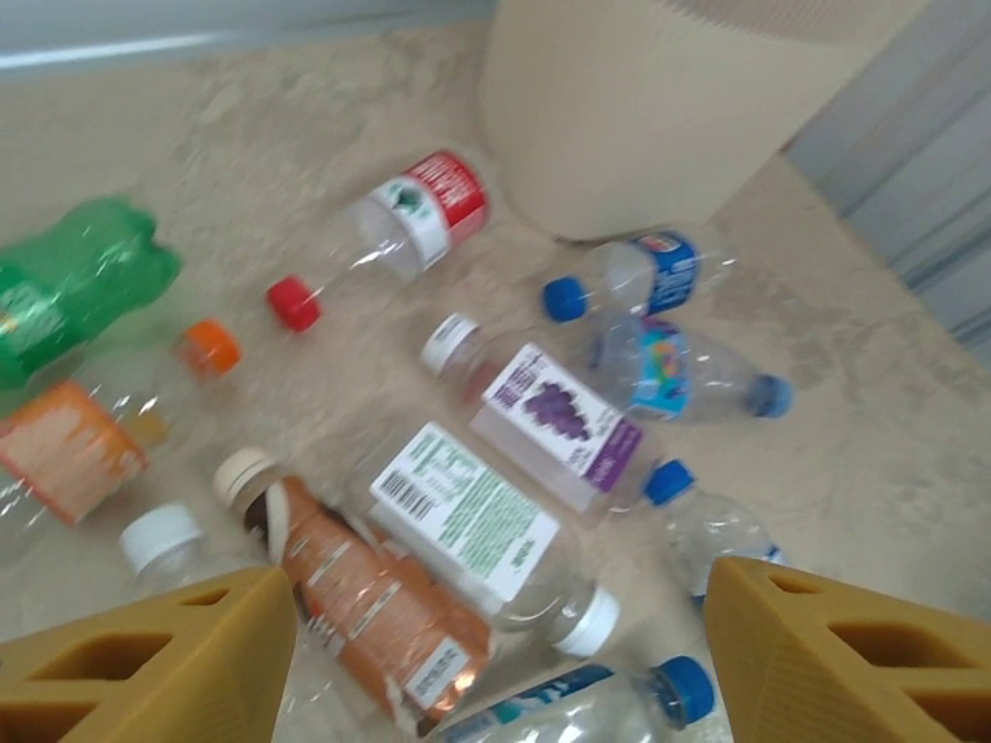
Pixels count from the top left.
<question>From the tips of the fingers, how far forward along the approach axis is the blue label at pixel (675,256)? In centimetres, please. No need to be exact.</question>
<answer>36 centimetres or so.</answer>
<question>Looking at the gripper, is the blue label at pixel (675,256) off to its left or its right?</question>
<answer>Should be right.</answer>
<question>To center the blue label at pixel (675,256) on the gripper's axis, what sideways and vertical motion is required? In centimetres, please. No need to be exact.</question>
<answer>The gripper should go 13 centimetres to the right and 5 centimetres down.</answer>
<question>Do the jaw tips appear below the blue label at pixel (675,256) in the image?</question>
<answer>Yes.</answer>
